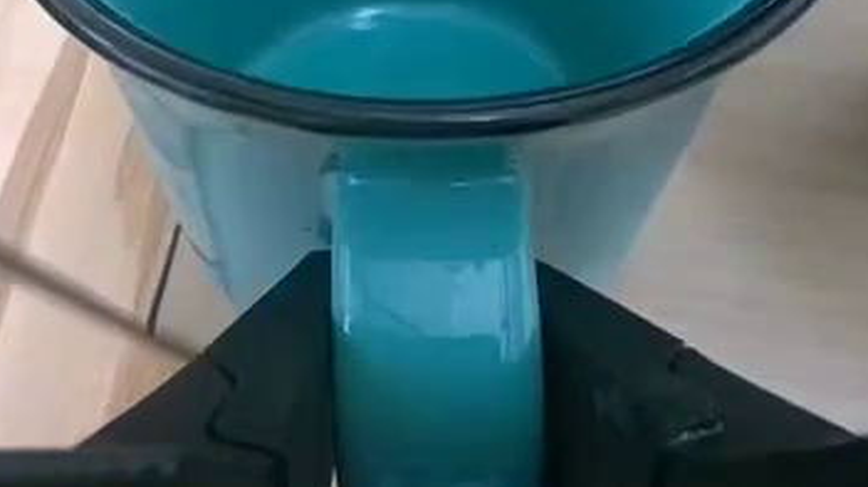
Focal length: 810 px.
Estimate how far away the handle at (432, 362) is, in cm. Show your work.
Real size ≈ 2.0 cm
Endpoints: (334, 365), (539, 359)
Apparent size = sqrt((539 - 334)^2 + (365 - 359)^2) = 205 px
Depth = focal length * real size / apparent size = 810 * 2.0 / 205 = 7.9 cm
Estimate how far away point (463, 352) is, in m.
0.079
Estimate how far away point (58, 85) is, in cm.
28.4
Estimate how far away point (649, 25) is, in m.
0.142
